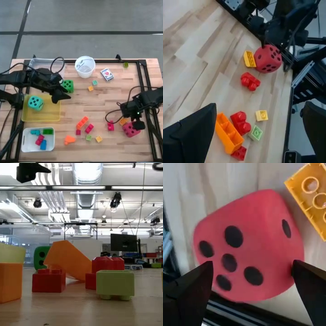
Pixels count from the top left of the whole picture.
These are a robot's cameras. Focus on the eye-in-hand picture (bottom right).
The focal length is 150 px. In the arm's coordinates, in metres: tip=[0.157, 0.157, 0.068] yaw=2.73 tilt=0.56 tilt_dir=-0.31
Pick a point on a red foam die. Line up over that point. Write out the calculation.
Red foam die: pixel (247, 253)
Spot straight below the gripper: (256, 268)
Gap right in the picture ≈ -0.007 m
Gap up in the picture ≈ 0.011 m
Picture right, in the arm's axes = (cos(yaw), sin(yaw)) = (cos(2.73), sin(2.73)) = (-0.916, 0.400)
Picture up, in the arm's axes = (-sin(yaw), cos(yaw)) = (-0.400, -0.916)
Move = gap right × picture right + gap up × picture up = -0.007 × (-0.916, 0.400) + 0.011 × (-0.400, -0.916) = (0.002, -0.013) m
Goal = tip + move = (0.157, 0.157) + (0.002, -0.013) = (0.159, 0.144) m
Distance to move = √(0.002² + (-0.013)²) = 0.013 m
Lined up already (within 0.02 m)? 0.013 < 0.02, so yes
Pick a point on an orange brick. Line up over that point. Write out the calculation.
Orange brick: pixel (323, 206)
Spot straight below the gripper: (256, 268)
Gap right in the picture ≈ 0.031 m
Gap up in the picture ≈ 0.041 m
Picture right, in the arm's axes = (cos(yaw), sin(yaw)) = (cos(2.73), sin(2.73)) = (-0.916, 0.400)
Picture up, in the arm's axes = (-sin(yaw), cos(yaw)) = (-0.400, -0.916)
Move = gap right × picture right + gap up × picture up = 0.031 × (-0.916, 0.400) + 0.041 × (-0.400, -0.916) = (-0.045, -0.025) m
Goal = tip + move = (0.157, 0.157) + (-0.045, -0.025) = (0.112, 0.132) m
Distance to move = √((-0.045)² + (-0.025)²) = 0.051 m
Lined up already (within 0.02 m)? 0.051 ≥ 0.02, so no
